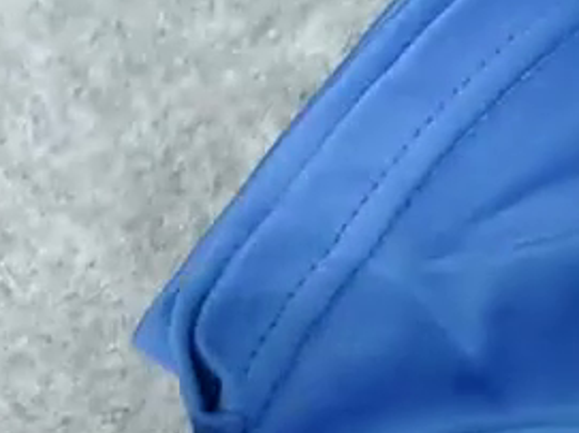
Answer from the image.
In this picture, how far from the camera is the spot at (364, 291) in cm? 16.2 centimeters.
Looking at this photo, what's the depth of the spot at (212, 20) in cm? 15.7 centimeters.
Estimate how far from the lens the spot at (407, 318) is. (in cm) 16.4 centimeters.
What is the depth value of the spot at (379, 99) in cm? 15.4 centimeters.
